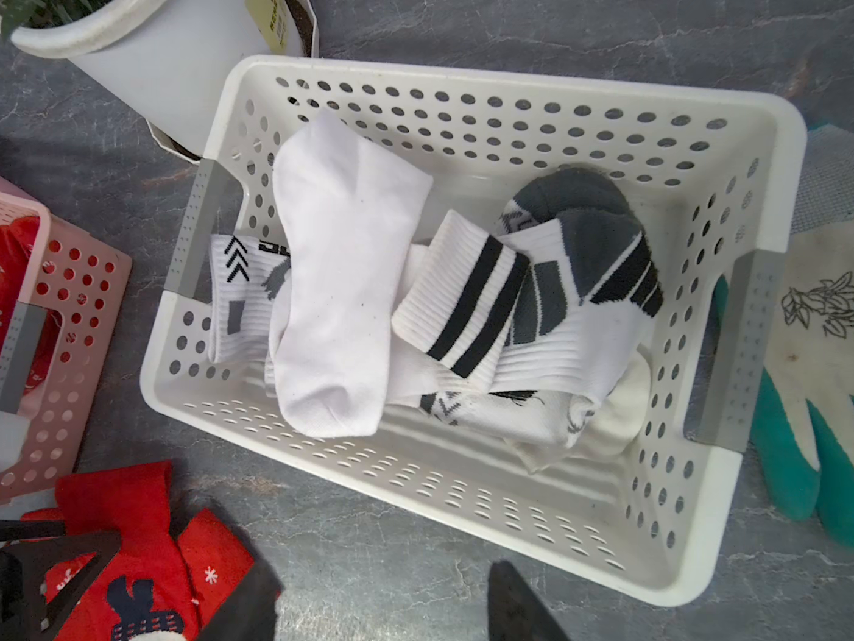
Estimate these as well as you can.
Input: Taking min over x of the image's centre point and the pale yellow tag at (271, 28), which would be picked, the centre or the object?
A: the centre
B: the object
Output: B
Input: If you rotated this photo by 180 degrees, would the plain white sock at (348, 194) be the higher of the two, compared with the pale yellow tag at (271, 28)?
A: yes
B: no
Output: A
